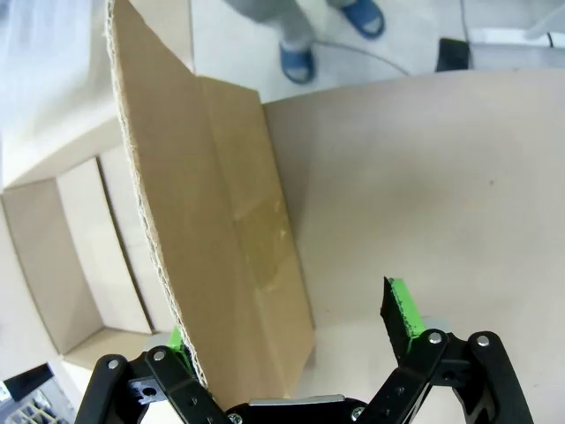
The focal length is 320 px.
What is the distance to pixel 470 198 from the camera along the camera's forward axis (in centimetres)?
23.7

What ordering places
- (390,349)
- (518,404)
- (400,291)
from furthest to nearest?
(390,349) > (400,291) > (518,404)

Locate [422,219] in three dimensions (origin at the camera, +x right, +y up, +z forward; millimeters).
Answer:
(118, -1, 255)

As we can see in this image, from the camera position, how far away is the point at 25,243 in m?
0.343

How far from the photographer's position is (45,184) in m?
0.384

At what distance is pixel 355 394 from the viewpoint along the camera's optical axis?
1.036 ft

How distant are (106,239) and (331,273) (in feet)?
0.978

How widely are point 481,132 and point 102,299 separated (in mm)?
515

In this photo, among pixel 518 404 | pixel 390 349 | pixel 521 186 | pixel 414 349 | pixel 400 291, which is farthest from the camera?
pixel 390 349

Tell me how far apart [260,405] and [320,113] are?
0.763 ft

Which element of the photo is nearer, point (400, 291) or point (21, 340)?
point (400, 291)

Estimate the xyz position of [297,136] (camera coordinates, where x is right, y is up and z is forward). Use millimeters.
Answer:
(13, 72, 273)

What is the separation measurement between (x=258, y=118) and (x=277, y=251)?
0.113 meters

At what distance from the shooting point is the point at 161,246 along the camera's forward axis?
0.361 ft

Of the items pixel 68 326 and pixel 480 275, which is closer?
pixel 480 275

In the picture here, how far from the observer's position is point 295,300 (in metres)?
0.280

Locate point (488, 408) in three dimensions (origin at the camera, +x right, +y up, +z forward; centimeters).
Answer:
(6.2, -5.8, 7.1)

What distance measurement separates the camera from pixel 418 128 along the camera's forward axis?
239mm

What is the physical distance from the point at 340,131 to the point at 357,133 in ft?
0.050

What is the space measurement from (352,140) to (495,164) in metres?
0.125

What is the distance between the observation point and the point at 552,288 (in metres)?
0.223

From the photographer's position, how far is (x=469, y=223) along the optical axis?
9.52 inches
